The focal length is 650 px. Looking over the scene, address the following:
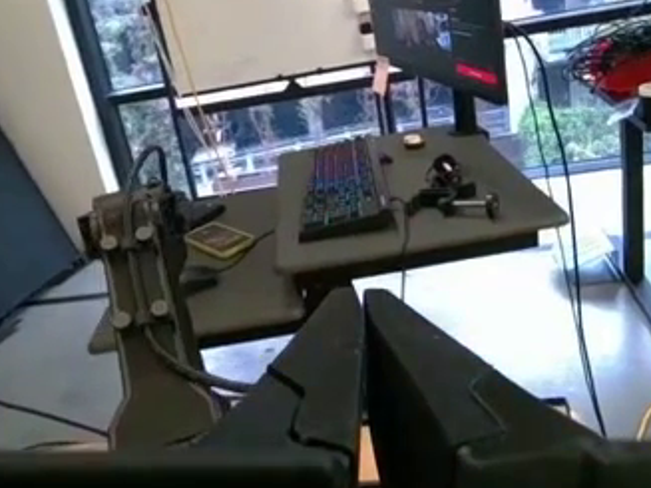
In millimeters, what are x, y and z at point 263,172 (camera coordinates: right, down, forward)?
(-340, -395, 3506)

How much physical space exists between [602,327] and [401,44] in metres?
1.57

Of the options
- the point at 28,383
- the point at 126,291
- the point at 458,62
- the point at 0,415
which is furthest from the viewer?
the point at 28,383

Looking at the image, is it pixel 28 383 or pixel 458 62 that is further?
pixel 28 383

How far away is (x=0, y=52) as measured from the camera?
10.772ft

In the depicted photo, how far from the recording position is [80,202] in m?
3.62

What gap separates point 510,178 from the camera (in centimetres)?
114.7

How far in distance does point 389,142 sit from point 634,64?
1276 mm

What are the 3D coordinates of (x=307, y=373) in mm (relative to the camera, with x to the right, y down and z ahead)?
(-2, 14, 74)

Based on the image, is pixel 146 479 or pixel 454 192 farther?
pixel 454 192

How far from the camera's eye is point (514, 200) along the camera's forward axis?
106.8 centimetres

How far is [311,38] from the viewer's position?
10.119 feet

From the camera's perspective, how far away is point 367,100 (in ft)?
10.80

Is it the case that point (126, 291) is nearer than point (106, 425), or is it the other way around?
point (126, 291)

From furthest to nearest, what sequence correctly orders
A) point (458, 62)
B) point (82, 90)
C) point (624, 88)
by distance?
point (82, 90)
point (624, 88)
point (458, 62)

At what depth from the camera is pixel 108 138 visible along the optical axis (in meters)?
3.62

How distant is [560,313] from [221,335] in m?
1.76

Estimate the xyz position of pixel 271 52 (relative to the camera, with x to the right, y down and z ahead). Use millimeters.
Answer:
(-267, -946, 3129)

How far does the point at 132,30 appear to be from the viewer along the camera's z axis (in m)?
3.38

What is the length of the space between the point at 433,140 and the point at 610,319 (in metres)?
1.35

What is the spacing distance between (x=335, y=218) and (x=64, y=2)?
9.561ft

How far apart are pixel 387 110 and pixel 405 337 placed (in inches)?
127.27

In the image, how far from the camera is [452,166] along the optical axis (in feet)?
3.85
